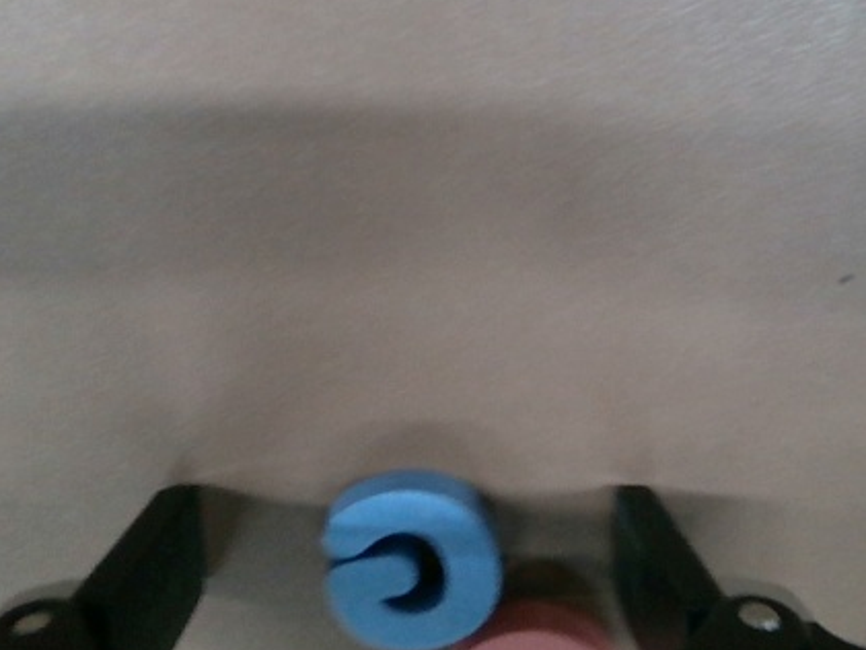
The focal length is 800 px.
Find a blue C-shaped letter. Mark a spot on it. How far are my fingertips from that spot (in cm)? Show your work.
Where the fingertips would meet: at (406, 509), depth: about 16.4 cm
Blue C-shaped letter: at (410, 550), depth: about 14.4 cm
Forward = object depth - fingertip depth = 14.4 - 16.4 = -2.0 cm
Right of the fingertips: about 0.2 cm
Down from the fingertips: about 0.0 cm
Straight-line distance = sqrt(forward^2 + right^2 + down^2) = sqrt((-2.0)^2 + 0.2^2 + 0.0^2) = 2.0 cm
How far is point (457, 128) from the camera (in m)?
0.14
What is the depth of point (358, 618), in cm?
14.4
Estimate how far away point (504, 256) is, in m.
0.14
